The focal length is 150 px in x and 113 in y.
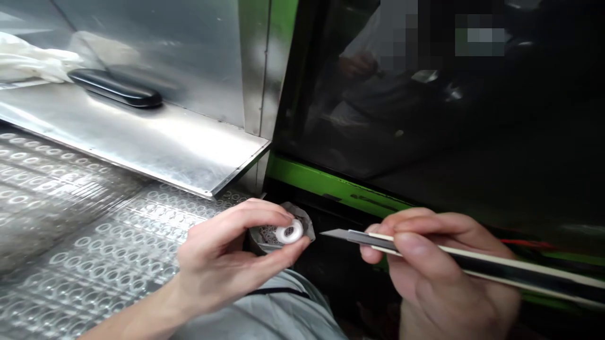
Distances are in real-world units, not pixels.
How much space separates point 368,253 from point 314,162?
1.345ft

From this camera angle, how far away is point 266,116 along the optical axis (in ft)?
0.718

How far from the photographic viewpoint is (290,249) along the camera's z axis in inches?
5.06

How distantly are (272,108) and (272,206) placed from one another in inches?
6.79

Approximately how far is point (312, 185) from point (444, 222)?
1.770 ft

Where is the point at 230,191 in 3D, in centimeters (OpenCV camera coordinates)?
(-25.9, 10.2, 55.3)

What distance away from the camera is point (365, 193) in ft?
1.825

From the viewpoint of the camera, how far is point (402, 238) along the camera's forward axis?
0.097 meters

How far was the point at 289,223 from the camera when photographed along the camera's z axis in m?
0.128

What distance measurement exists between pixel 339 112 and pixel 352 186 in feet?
1.463

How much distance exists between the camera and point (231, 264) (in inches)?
4.28

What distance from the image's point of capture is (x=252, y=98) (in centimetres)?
19.9

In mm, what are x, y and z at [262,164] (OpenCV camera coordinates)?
(-87, -21, 345)

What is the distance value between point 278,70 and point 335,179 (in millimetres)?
445

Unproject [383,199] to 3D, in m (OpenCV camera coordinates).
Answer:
(0.312, 0.141, 0.556)

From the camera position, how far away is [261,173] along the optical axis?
0.389 m

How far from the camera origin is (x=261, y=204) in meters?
0.136

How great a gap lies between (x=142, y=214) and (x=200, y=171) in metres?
0.462
